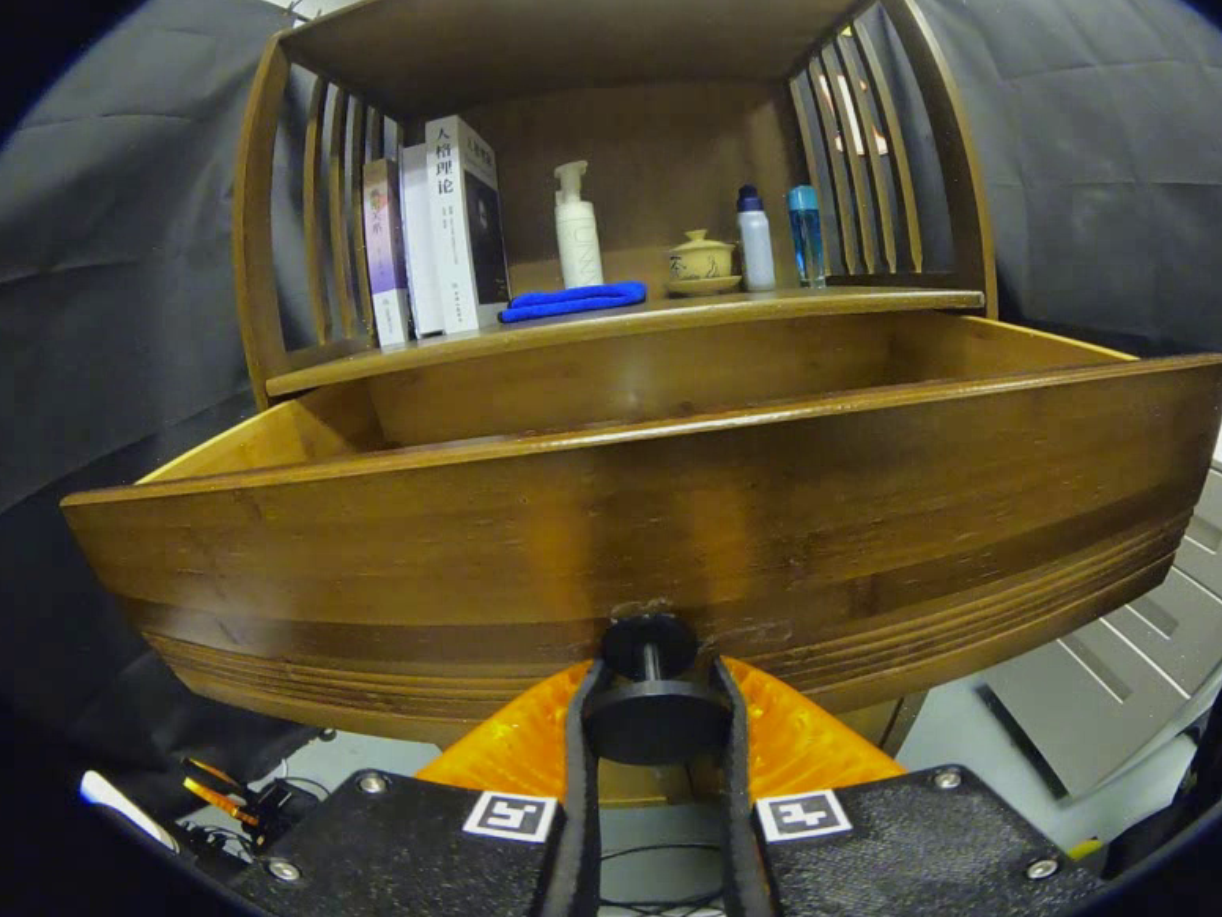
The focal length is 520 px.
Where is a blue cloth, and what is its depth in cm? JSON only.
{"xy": [542, 304], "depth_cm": 48.6}
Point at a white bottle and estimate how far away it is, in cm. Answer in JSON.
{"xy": [570, 210], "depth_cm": 49.0}
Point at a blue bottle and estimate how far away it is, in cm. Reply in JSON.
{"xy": [802, 197], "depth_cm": 50.2}
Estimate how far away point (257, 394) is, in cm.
29.9
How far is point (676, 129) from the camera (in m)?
0.55
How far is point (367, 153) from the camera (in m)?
0.43
